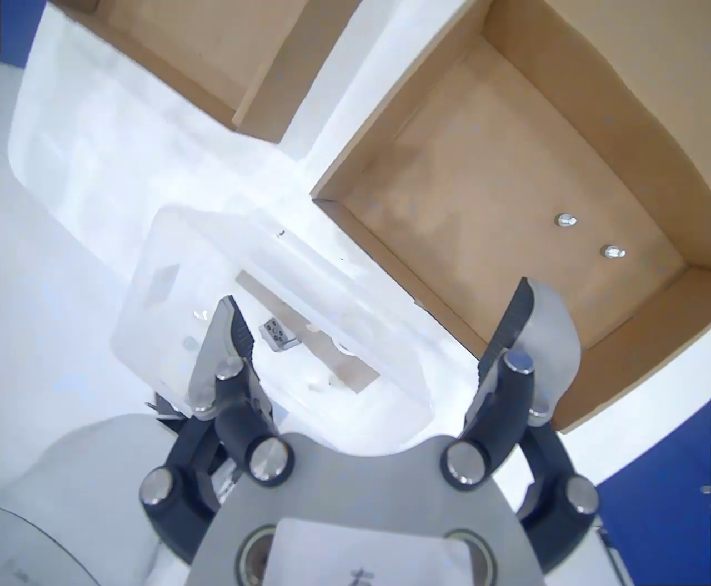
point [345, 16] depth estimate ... 23.6 centimetres
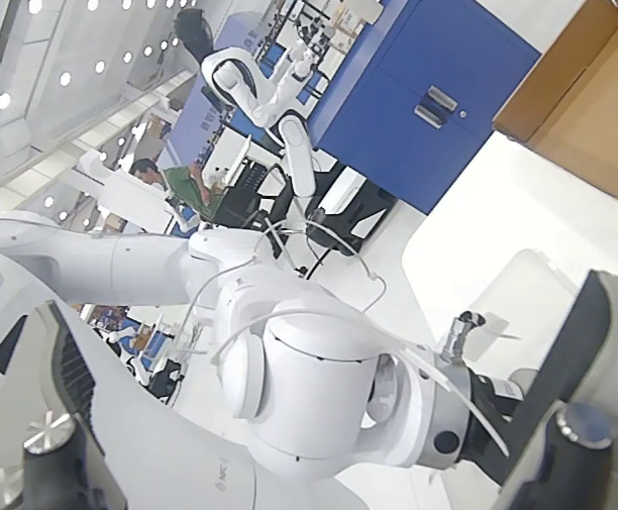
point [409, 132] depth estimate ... 143.2 centimetres
